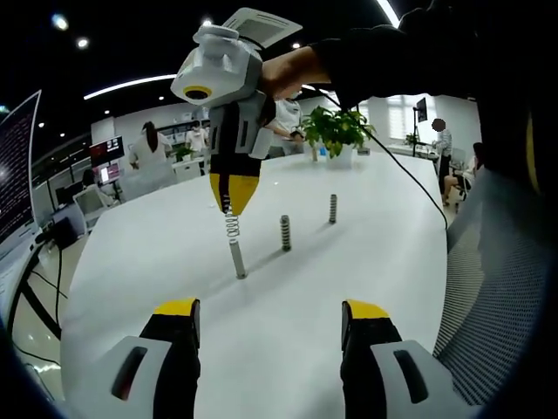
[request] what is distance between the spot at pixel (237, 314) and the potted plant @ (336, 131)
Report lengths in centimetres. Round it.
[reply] About 87 cm apart.
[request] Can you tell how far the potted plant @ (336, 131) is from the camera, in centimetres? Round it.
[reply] Looks like 79 cm.
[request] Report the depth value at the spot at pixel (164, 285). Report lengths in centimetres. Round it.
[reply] It's about 23 cm away.
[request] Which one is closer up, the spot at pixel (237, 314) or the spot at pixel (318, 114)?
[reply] The spot at pixel (237, 314) is the nearer one.
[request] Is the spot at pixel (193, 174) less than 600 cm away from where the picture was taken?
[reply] yes
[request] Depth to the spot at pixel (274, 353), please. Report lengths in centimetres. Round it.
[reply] Roughly 14 cm from the viewpoint.
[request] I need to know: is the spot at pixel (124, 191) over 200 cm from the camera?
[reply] no
